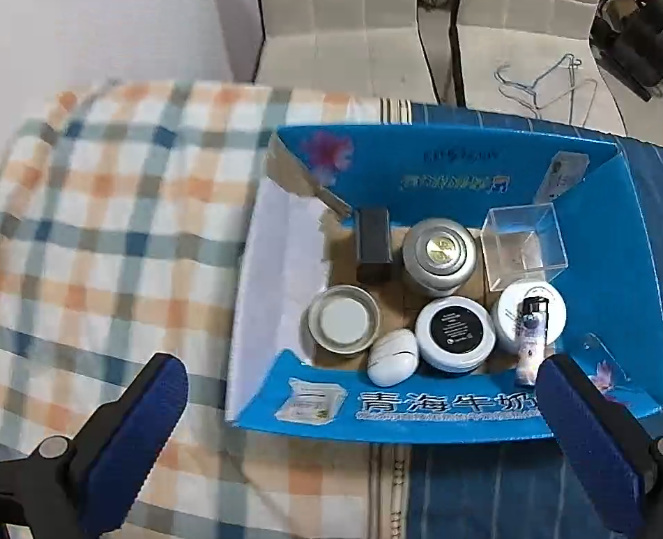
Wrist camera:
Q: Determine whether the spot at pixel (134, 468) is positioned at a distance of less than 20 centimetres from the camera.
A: Yes.
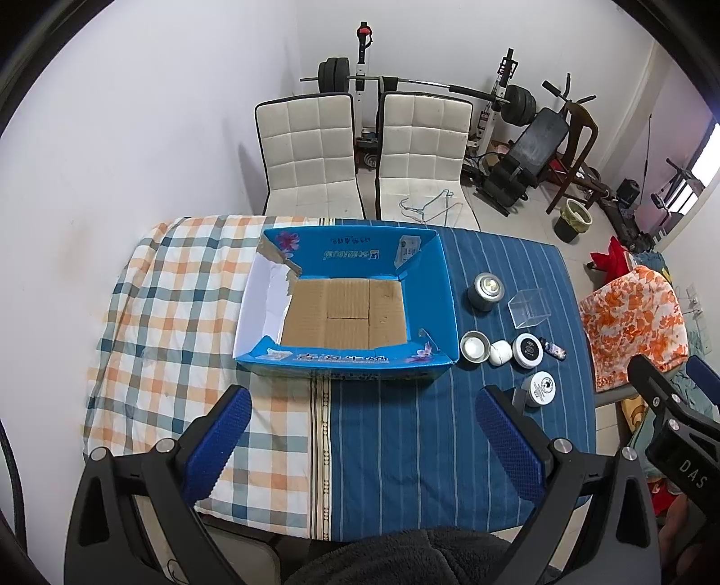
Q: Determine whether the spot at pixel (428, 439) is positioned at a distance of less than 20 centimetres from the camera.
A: No.
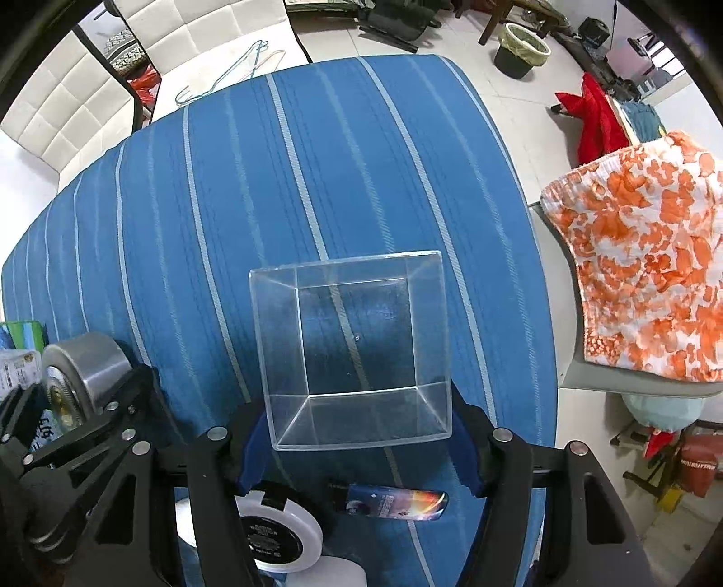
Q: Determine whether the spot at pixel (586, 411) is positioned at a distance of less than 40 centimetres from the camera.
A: No.
